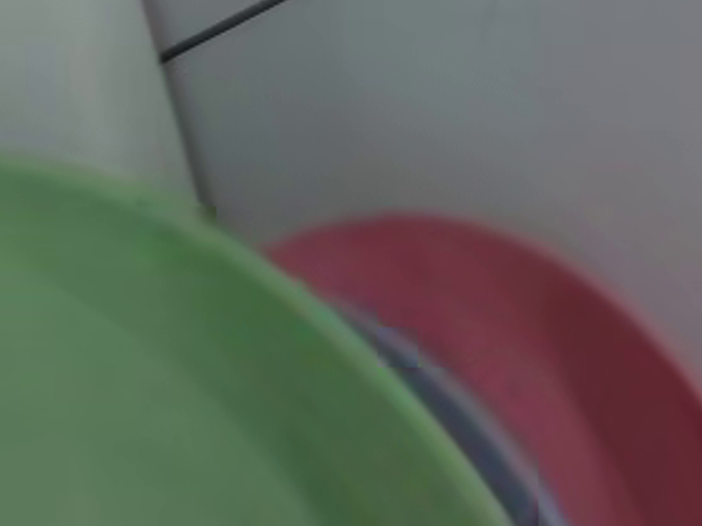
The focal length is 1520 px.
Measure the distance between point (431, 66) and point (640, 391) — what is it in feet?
0.386

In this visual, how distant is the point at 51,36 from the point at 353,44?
0.336 ft

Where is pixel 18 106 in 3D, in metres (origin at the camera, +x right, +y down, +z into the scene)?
(-0.107, -0.050, 0.484)

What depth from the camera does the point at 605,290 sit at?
0.437m

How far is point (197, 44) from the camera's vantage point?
0.534 metres

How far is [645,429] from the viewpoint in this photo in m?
0.428

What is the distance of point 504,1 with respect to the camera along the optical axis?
0.451m

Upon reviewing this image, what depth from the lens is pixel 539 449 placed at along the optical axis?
0.439 metres

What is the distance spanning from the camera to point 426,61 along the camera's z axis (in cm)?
47.2

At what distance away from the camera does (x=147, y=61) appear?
0.532m

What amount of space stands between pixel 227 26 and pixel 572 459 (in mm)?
192

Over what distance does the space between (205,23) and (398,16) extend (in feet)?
0.274

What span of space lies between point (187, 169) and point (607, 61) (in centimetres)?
16.7

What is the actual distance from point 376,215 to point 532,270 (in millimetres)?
73

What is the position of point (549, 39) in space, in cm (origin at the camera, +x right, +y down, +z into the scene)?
(5.7, -6.5, 44.4)

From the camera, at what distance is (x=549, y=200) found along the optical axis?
453mm

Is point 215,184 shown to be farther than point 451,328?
Yes

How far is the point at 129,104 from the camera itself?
20.53 inches

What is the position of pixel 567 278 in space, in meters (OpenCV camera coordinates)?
(0.060, 0.004, 0.433)
